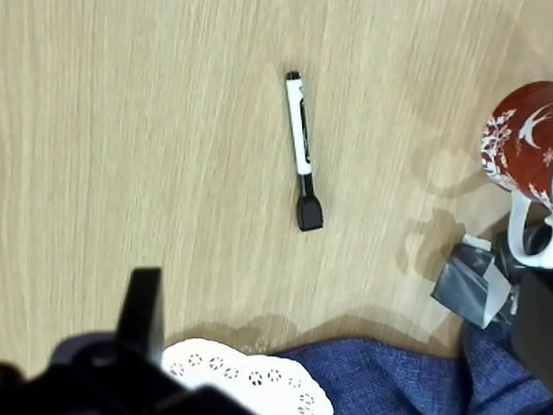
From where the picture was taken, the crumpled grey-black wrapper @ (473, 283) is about 20.5 inches away.
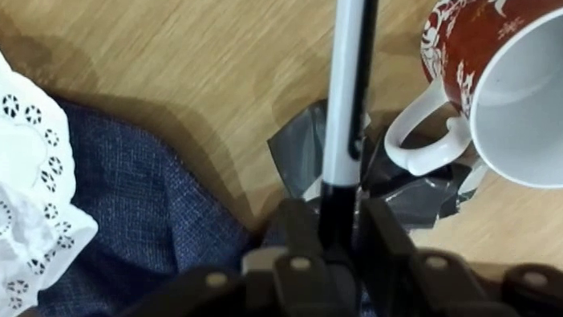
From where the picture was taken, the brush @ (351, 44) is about 5.9 inches away.
